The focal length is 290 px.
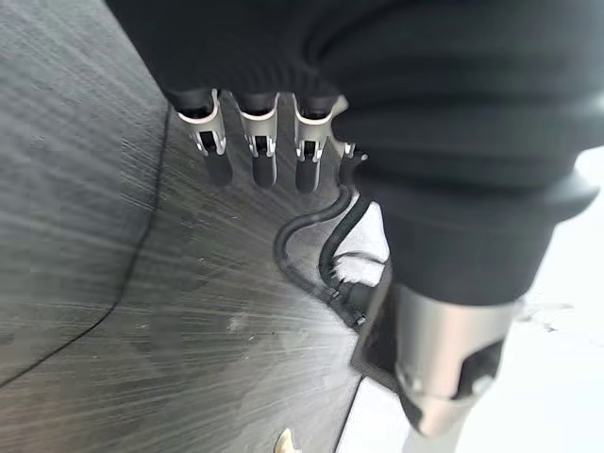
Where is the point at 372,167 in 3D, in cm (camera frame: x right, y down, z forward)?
(1.4, -1.7, 6.5)

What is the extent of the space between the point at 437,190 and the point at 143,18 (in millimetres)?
70

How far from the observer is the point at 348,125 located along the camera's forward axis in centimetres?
6.3

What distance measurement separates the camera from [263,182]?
0.188 meters

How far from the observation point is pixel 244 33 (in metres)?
0.062

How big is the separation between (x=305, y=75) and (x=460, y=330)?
7.0 centimetres

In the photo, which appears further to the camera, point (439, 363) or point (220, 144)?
point (220, 144)

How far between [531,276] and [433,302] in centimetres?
2.1

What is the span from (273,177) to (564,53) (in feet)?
0.533

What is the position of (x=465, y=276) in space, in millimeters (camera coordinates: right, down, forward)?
(33, 7, 62)

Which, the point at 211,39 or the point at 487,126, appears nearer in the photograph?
the point at 487,126

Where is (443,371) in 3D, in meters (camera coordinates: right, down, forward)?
(0.032, 0.030, 0.069)

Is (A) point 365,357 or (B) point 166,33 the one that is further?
(A) point 365,357

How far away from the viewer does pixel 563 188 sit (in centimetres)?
4.7

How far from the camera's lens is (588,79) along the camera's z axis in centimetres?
3.8

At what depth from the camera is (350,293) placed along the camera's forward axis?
706mm

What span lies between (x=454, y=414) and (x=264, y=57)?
99mm

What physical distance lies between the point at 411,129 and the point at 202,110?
9.1 cm

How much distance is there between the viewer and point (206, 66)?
0.247 feet

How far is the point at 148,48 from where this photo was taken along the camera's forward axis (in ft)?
0.232

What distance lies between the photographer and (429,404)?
7.1 centimetres

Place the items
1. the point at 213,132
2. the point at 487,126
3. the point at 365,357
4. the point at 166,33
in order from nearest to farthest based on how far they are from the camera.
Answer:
the point at 487,126, the point at 166,33, the point at 213,132, the point at 365,357

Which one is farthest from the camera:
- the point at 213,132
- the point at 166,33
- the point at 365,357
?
the point at 365,357
